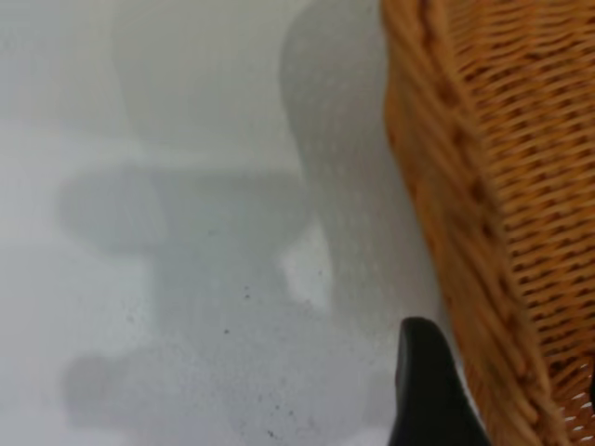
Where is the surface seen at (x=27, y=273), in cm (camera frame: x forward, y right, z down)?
(20.8, -10.0, 1.6)

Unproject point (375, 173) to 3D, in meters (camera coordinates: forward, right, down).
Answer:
(0.239, 0.030, -0.024)

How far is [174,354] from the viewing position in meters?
0.217

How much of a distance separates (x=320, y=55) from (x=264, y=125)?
3.9 centimetres

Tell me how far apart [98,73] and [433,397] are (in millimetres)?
180

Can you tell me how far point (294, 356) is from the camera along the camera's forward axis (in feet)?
0.742

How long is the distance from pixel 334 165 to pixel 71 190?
102mm

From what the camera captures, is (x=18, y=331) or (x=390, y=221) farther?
(x=390, y=221)

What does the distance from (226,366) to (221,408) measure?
0.052ft

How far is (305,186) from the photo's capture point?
0.760 feet

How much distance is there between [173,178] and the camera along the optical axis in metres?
0.221

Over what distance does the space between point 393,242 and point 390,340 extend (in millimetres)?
128

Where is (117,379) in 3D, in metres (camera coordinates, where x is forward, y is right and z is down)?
(0.212, -0.069, 0.055)

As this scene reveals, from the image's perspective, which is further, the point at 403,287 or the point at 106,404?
the point at 403,287

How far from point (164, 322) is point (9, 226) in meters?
0.065

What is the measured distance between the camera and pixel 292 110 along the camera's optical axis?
233 millimetres

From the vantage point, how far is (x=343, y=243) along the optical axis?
234mm

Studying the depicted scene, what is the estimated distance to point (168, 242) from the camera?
21.9 cm

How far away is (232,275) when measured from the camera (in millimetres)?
223

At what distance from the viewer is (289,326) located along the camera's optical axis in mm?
227

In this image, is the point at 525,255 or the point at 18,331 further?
the point at 525,255
